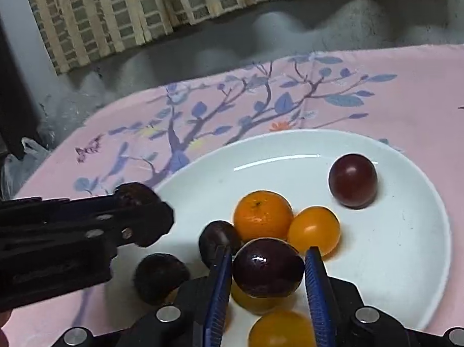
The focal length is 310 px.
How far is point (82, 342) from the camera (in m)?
0.061
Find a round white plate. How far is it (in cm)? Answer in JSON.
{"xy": [392, 251], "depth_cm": 20.3}
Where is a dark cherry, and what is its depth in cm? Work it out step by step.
Position in the image: (352, 176)
Opposite edges: (353, 153), (353, 208)
Apparent size = 208 − 153 = 55 px
True size ≈ 4.2 cm
Depth = focal length × true size ÷ apparent size = 310 × 4.2 ÷ 55 = 23.7 cm
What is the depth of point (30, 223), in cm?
14.2
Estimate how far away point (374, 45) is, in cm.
86.4
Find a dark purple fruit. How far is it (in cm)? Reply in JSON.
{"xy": [268, 267], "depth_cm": 12.0}
